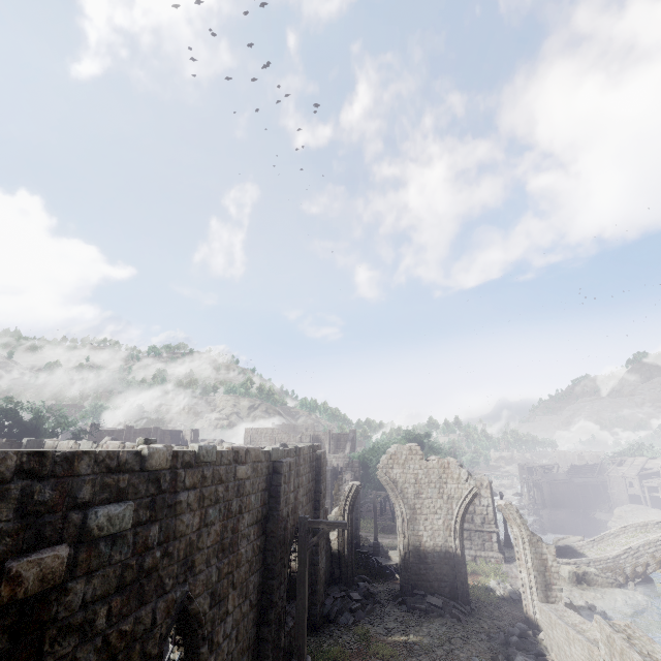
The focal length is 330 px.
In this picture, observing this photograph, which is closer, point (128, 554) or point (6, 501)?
point (6, 501)

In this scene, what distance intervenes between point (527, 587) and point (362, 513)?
31626 millimetres

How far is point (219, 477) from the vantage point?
7.74 meters

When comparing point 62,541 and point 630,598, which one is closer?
point 62,541

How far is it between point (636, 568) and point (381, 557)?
1907 cm

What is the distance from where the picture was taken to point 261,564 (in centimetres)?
973

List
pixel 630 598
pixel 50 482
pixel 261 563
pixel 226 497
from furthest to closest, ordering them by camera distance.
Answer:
1. pixel 630 598
2. pixel 261 563
3. pixel 226 497
4. pixel 50 482

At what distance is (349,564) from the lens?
1827 cm

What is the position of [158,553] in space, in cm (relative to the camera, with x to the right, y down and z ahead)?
(-301, 389, 578)

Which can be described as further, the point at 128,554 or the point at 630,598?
the point at 630,598

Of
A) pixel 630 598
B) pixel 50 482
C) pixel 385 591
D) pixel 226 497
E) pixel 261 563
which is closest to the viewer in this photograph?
pixel 50 482

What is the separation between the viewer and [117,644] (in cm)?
482

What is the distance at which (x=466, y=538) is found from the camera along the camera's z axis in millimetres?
26109

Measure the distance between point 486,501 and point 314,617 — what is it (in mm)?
18367

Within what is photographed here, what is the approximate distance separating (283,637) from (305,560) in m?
2.70

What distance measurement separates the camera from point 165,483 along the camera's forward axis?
606 cm

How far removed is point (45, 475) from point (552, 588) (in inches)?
846

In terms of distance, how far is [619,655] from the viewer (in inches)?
287

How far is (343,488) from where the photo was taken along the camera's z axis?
87.0ft

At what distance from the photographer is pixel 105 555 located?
4.79 metres

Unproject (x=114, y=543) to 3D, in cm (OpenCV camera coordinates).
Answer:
(-323, 318, 493)

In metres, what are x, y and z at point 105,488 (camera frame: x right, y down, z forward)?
(-3.32, 2.33, 4.88)

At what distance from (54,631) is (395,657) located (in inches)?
483
